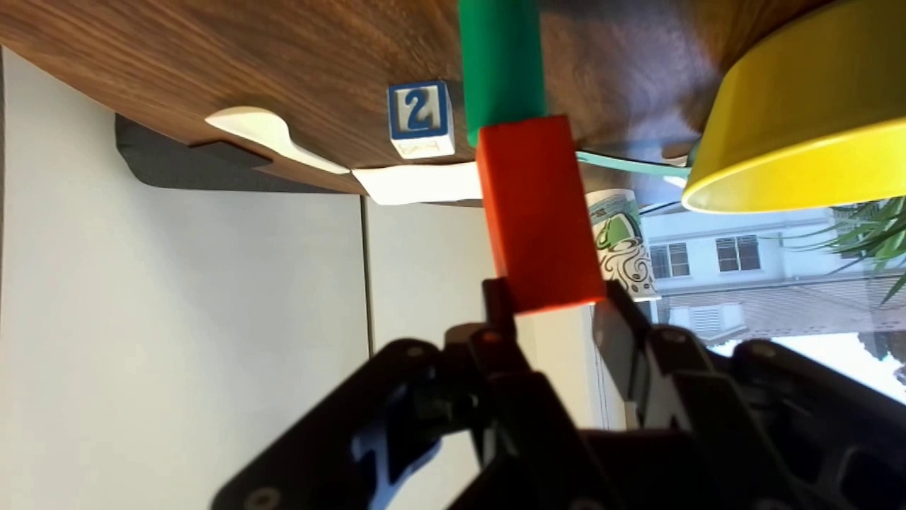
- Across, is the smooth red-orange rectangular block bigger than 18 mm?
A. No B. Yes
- B
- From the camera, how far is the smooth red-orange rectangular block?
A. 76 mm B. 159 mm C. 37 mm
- B
